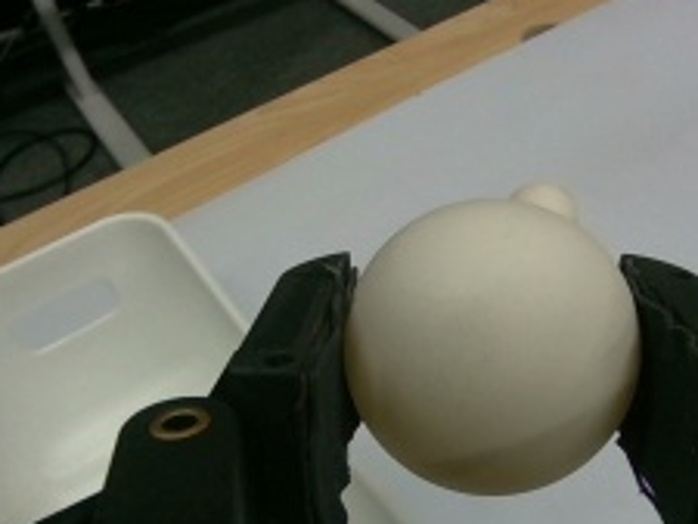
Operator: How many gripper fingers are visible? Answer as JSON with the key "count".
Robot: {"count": 2}
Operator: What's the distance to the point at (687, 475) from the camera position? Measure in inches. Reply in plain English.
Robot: 2.8 inches.
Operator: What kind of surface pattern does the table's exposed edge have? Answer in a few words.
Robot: Light wood grain
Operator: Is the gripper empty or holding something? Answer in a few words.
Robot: Holding something
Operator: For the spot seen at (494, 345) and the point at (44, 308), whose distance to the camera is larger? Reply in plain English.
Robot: The point at (44, 308), I'd say.
